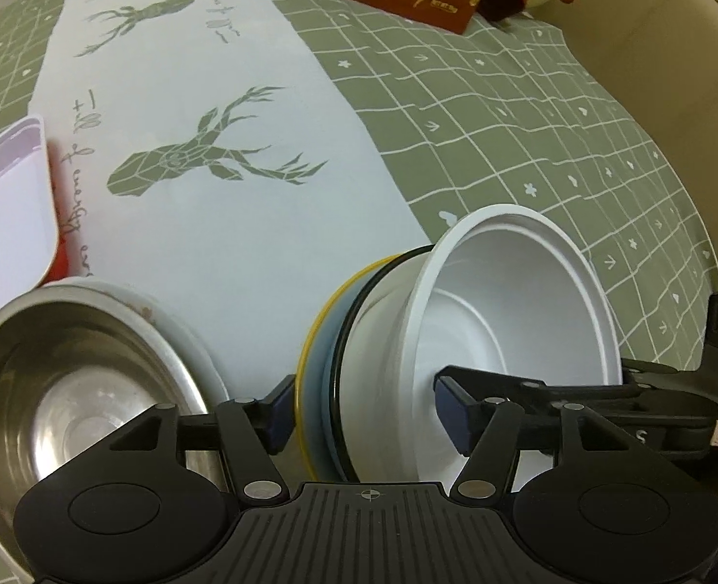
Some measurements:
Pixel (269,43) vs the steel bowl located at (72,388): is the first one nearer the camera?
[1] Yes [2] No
2
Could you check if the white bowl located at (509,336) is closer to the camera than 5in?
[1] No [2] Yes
1
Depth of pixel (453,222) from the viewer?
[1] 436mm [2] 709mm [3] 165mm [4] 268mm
4
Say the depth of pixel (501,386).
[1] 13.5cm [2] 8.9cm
1
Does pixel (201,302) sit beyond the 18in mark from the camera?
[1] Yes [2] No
2
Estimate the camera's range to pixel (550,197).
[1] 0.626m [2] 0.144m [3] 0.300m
3
